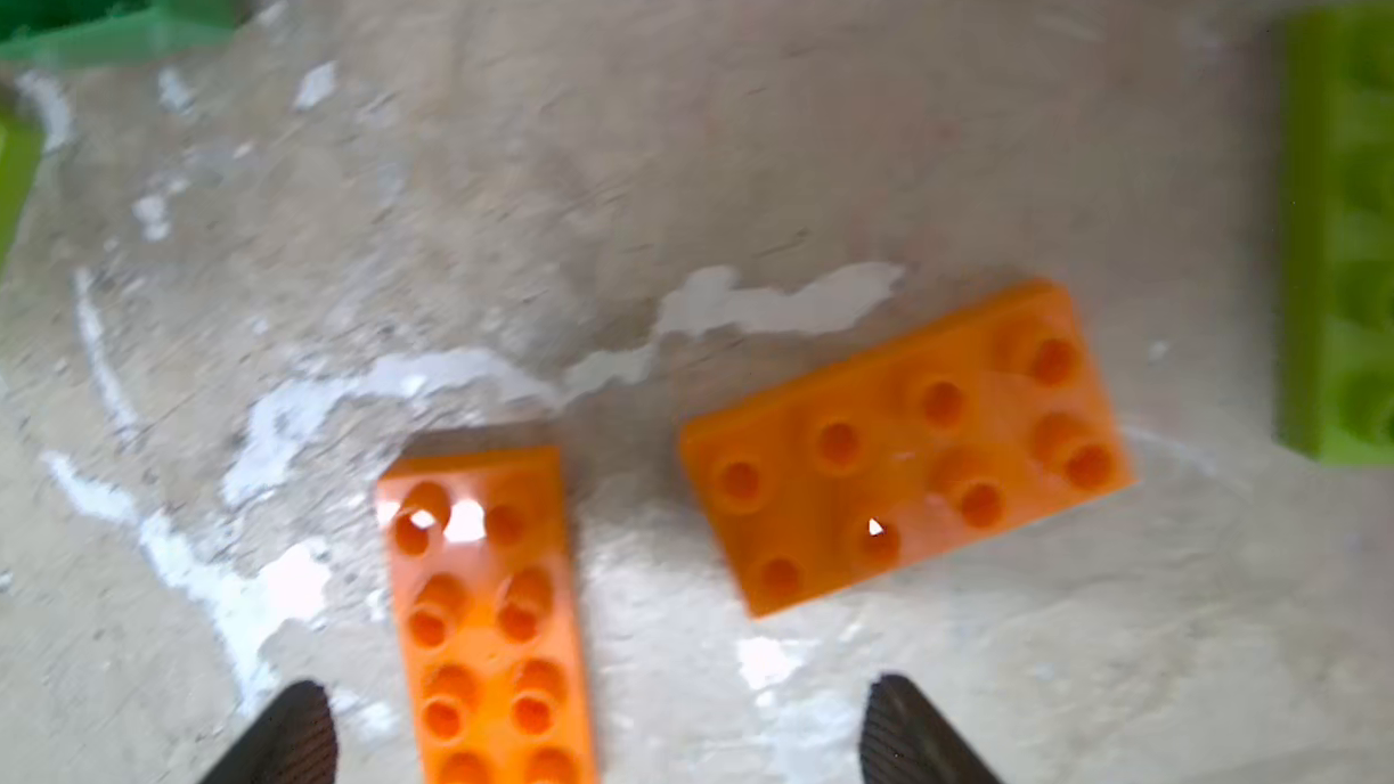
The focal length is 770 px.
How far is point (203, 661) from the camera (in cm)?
15.6
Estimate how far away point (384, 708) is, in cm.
15.2
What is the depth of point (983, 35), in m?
0.121
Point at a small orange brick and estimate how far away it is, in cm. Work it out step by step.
Location: (496, 634)
Edges: (401, 649), (579, 626)
Apparent size = √((579 - 401)² + (649 - 626)²) = 179 px
True size ≈ 3.1 cm
Distance = focal length · true size / apparent size = 770 · 3.1 / 179 = 13.3 cm
